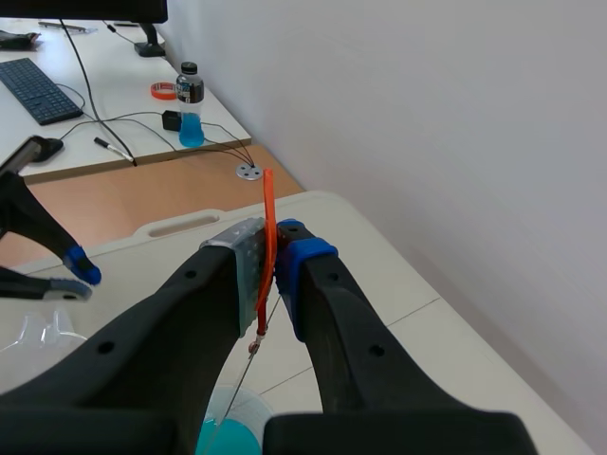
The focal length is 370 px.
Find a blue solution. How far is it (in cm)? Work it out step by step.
Position in the image: (191, 133)
Endpoints: (192, 113), (192, 146)
Span in pixels = 146 - 113 = 33 px
Actual span ≈ 8.9 cm
Distance = focal length × actual span / span in pixels = 370 × 8.9 / 33 = 99.8 cm
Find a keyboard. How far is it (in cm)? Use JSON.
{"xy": [36, 92], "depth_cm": 105.3}
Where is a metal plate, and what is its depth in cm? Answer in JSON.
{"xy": [248, 172], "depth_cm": 100.3}
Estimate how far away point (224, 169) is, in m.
1.001
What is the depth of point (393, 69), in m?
0.658
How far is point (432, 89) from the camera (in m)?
0.606
